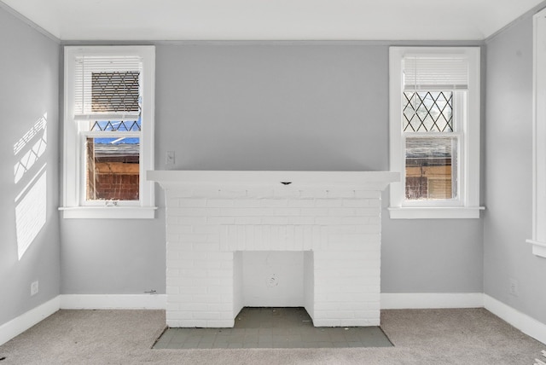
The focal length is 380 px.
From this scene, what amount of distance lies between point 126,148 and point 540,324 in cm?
354

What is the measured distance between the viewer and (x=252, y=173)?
2.76 metres

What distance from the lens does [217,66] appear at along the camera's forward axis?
333 cm

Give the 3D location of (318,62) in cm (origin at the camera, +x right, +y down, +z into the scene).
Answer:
(40, -105, 333)

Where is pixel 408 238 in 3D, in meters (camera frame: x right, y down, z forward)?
(1.19, 0.49, 3.35)

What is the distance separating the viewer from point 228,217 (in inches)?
114

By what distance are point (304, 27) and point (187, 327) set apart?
8.65 ft

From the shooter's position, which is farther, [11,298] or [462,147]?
[462,147]

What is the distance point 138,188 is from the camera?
341 cm

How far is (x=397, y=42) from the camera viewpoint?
332cm

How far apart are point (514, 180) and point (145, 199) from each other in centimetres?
303

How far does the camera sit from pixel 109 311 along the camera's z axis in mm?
3270

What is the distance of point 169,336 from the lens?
278 centimetres

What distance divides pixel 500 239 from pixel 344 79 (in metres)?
1.87

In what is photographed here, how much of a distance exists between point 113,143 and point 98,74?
625 millimetres

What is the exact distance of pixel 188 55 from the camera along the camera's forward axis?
3.33 meters

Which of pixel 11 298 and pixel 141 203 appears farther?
pixel 141 203

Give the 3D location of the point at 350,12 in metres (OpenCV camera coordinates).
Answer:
(0.64, -1.42, 3.16)

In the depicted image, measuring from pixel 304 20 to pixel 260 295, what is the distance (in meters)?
2.38

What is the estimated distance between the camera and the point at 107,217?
3318 mm
